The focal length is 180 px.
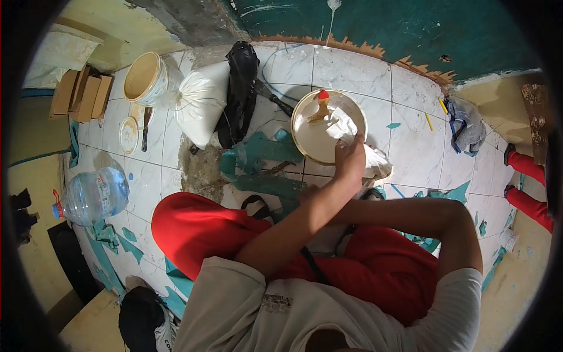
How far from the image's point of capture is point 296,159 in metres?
0.59

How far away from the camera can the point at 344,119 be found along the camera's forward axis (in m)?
0.33

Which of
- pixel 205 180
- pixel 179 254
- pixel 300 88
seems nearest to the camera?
pixel 179 254

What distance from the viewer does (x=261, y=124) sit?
574mm

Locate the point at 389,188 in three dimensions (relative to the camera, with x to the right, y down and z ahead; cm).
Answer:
(37.6, 4.8, 57.7)

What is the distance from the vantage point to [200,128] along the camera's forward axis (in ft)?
1.71

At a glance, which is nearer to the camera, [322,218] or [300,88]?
[322,218]

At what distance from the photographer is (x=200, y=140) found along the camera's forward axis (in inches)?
21.79

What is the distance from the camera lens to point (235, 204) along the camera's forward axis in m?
0.63

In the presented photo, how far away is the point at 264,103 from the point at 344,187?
0.42 meters

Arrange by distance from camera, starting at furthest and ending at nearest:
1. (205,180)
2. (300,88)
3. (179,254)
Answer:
(205,180)
(300,88)
(179,254)

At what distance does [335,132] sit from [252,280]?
31.1 cm

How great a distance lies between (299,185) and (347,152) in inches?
12.58

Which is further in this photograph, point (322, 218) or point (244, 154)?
point (244, 154)

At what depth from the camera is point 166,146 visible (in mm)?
604

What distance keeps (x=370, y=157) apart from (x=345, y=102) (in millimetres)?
170

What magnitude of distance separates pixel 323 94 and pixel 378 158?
18.7 cm

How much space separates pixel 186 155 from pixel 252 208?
320 millimetres

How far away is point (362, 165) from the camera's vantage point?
0.29 m

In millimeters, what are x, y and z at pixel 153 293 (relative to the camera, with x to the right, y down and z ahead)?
(-960, 861, 820)

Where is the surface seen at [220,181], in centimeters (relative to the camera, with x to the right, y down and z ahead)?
(-23.4, 2.3, 62.2)

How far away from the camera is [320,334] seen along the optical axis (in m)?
0.16
